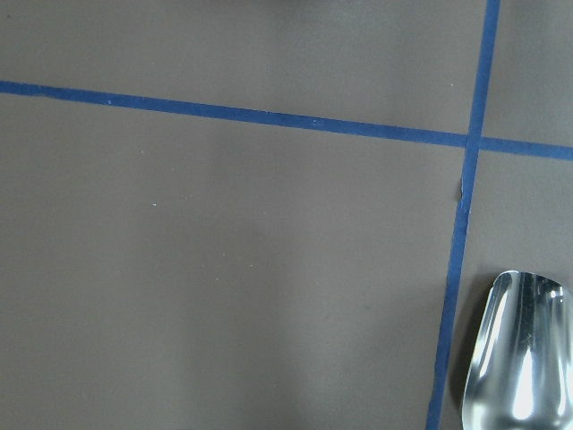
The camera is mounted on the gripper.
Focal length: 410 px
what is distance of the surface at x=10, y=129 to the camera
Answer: ~33.6 centimetres
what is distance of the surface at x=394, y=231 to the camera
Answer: ~32.2 centimetres
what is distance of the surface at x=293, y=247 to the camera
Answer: ~32.7 centimetres
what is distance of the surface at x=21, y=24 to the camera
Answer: ~33.2 centimetres
